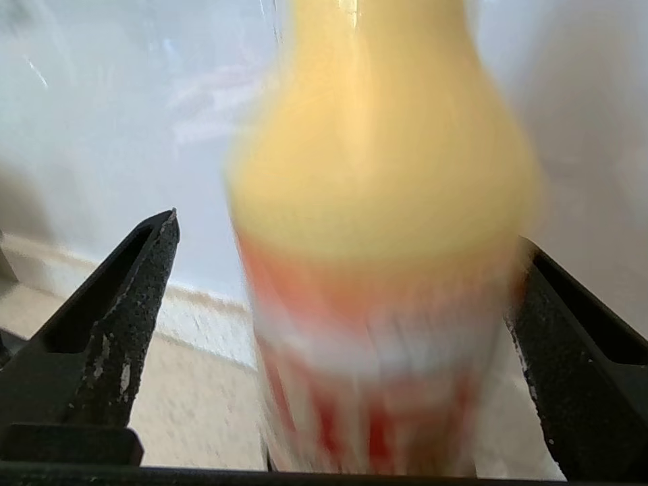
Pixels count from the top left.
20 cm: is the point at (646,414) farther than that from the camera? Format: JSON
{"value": false}
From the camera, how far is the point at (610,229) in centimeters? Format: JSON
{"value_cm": 18.9}
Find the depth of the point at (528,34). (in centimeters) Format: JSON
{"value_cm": 16.8}
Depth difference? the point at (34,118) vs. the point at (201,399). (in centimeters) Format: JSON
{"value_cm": 5.0}
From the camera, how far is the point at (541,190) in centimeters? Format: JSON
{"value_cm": 19.2}
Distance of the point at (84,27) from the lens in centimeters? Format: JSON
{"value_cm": 25.4}
